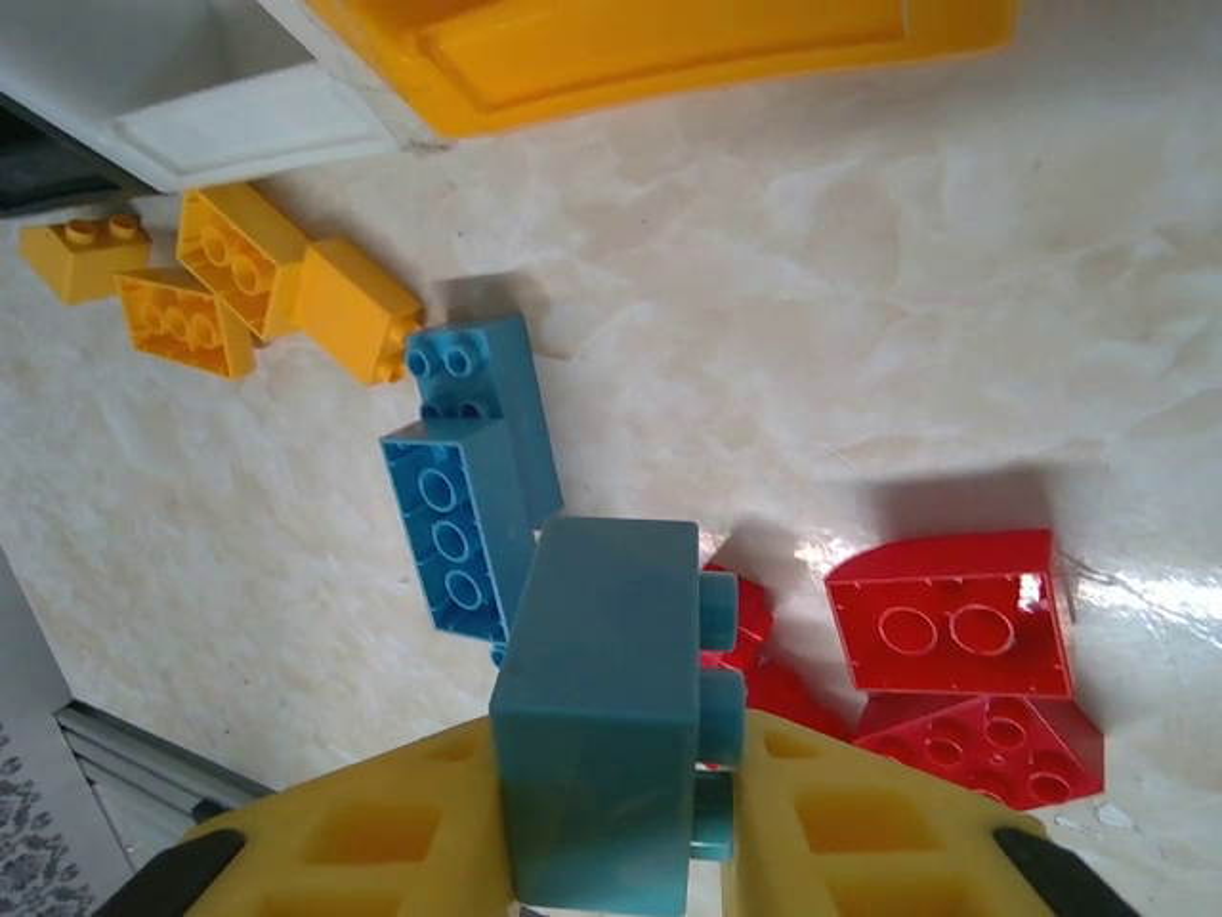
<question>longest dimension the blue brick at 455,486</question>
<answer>6.8 cm.</answer>
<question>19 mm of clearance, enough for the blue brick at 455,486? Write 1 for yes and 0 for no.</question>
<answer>0</answer>
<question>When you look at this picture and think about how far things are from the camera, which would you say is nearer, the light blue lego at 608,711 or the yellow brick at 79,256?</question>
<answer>The light blue lego.</answer>
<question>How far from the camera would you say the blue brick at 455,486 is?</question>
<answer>20.5 cm.</answer>
